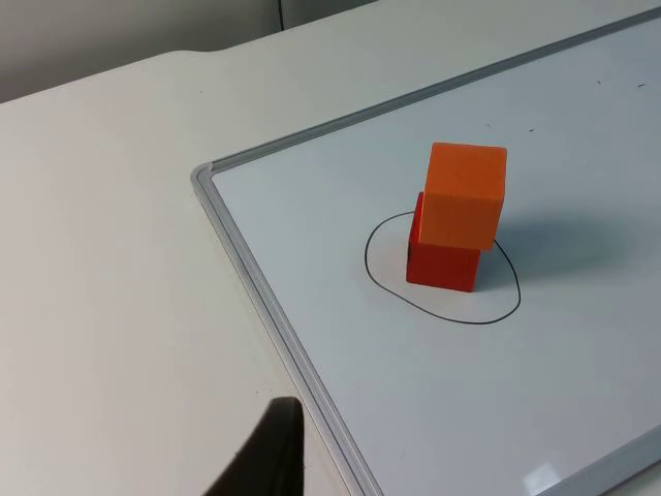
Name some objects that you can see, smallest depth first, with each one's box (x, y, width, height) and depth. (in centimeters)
orange cube: [420, 143, 87, 107], 39.8 cm
whiteboard: [194, 20, 467, 476], 42.0 cm
red cube: [406, 192, 74, 100], 45.5 cm

